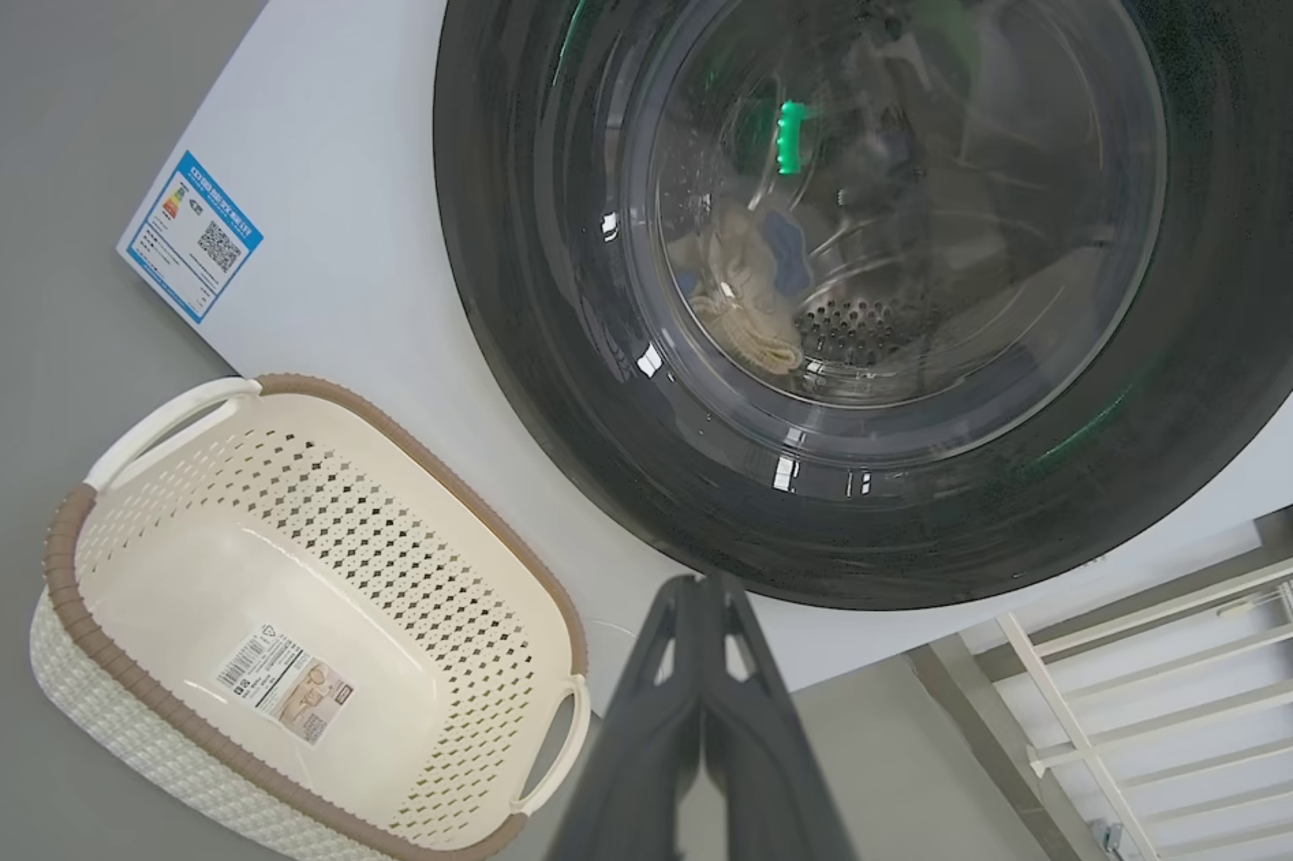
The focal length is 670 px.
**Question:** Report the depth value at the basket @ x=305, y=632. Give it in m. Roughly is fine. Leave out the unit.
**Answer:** 0.47

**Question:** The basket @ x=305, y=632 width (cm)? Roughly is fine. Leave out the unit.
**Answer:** 28

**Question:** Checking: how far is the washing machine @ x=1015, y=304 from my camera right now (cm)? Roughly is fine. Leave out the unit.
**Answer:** 40

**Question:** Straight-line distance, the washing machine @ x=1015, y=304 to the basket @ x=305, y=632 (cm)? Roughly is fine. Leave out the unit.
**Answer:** 52

